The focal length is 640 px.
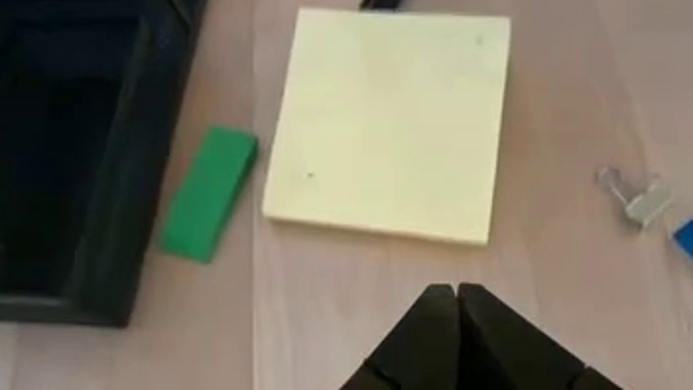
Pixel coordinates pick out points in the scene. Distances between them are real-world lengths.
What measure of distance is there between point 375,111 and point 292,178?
0.037 m

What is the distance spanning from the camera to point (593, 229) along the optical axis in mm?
209

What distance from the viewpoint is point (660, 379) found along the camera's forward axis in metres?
0.186

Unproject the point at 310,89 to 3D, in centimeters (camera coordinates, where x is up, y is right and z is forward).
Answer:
(3.7, -1.2, 22.9)

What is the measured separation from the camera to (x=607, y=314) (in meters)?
0.197

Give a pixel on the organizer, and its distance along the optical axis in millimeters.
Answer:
(58, 77), 256 millimeters

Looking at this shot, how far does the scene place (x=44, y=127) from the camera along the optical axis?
0.248 metres

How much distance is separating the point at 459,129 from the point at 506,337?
0.144 m

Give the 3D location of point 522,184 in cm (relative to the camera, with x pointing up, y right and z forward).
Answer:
(0.4, 6.2, 22.1)

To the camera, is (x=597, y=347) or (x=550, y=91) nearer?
(x=597, y=347)

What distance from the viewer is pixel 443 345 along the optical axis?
79 mm

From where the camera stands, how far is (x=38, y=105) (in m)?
0.247

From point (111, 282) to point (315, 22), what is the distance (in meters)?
0.114

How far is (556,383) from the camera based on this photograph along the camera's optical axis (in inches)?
2.68

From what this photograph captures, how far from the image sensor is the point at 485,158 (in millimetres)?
213

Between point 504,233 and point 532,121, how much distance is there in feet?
0.151

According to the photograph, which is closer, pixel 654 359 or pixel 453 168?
pixel 654 359

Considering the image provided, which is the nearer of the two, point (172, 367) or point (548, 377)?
point (548, 377)
